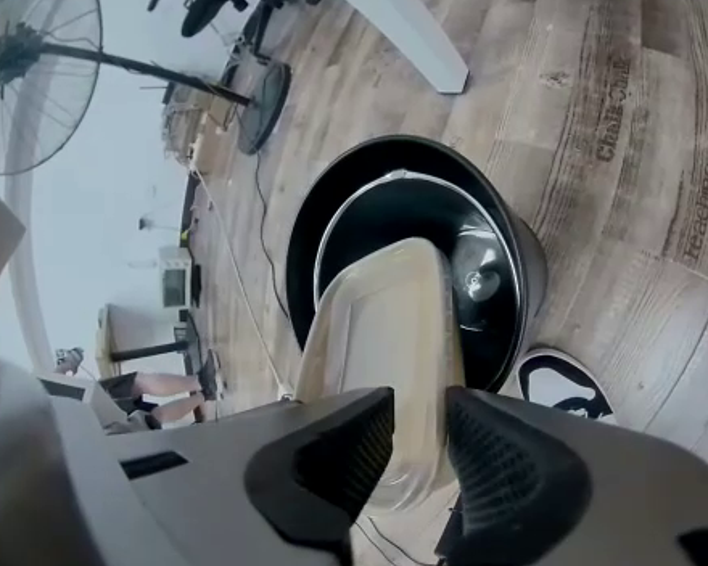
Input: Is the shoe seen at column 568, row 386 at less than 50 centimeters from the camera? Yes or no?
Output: yes
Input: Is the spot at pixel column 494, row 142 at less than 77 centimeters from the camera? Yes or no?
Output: yes
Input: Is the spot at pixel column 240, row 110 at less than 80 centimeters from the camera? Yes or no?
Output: no
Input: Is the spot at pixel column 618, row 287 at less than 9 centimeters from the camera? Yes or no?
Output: no
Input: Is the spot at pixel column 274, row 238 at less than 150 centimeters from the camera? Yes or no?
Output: yes
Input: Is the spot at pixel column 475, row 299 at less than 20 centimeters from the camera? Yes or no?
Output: no
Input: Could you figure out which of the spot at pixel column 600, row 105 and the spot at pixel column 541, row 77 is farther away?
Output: spot at pixel column 541, row 77
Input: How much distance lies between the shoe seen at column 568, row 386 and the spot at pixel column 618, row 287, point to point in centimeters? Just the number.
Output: 16.6
